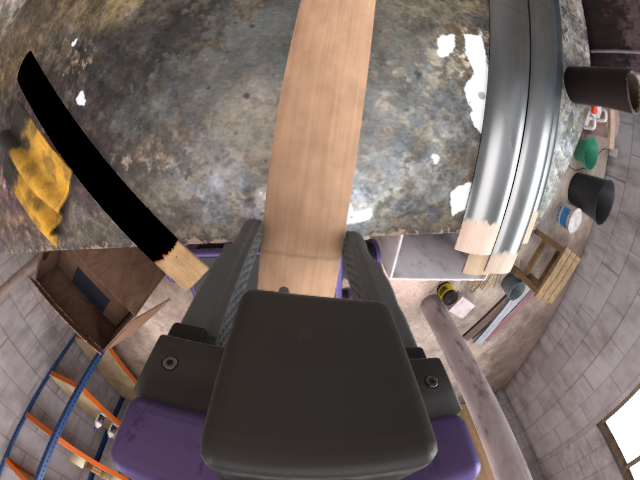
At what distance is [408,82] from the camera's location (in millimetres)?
200

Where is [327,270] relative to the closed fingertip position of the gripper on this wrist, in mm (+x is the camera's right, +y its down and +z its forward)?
(16, 23, 0)

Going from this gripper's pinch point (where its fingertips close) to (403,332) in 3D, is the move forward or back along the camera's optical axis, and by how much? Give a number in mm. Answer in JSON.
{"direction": "back", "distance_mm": 81}

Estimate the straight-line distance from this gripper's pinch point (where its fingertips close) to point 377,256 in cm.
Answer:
39.8

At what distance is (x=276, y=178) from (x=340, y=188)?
40 millimetres

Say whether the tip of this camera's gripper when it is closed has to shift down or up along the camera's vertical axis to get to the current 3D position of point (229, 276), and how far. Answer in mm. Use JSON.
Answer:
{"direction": "down", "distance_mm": 18}

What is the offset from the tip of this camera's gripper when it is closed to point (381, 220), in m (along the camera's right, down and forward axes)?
(0.076, -0.018, 0.095)

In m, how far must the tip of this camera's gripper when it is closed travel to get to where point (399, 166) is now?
0.134

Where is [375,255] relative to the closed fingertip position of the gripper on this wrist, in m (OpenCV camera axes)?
(0.132, 0.036, 0.379)

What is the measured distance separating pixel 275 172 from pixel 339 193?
4.2 centimetres

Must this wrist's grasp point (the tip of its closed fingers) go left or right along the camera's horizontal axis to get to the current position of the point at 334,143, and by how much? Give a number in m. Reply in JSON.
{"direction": "right", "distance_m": 0.020}

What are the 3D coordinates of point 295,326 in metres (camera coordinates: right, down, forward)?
(-0.004, 0.015, 0.042)

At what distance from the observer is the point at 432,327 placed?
1.113 metres

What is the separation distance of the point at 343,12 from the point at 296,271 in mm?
184

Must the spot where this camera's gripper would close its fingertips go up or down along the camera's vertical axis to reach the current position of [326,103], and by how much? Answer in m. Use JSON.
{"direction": "up", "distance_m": 0.082}

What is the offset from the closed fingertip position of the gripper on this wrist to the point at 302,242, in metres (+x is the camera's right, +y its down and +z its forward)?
(0.000, 0.004, -0.008)

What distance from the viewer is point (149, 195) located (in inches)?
9.36

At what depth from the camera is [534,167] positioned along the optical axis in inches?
8.61

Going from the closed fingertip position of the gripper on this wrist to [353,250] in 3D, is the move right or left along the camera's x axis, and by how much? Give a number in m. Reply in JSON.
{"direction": "right", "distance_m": 0.030}

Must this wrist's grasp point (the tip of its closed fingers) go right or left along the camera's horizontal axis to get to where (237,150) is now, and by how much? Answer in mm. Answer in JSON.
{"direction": "left", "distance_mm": 67}
